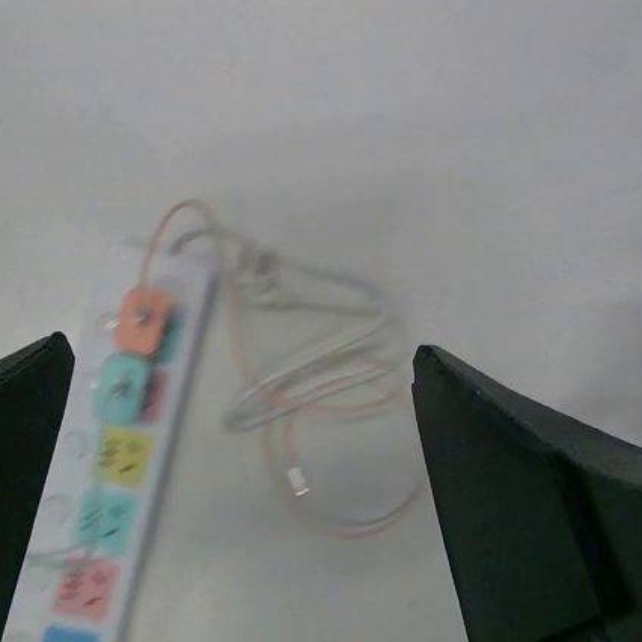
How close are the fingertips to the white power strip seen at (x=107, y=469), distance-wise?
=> The gap is 28.2 centimeters.
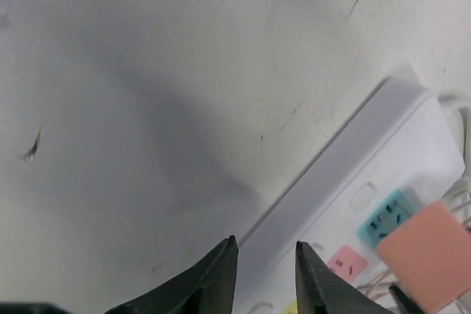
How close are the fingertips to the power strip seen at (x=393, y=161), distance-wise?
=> The gap is 8.0 centimeters.
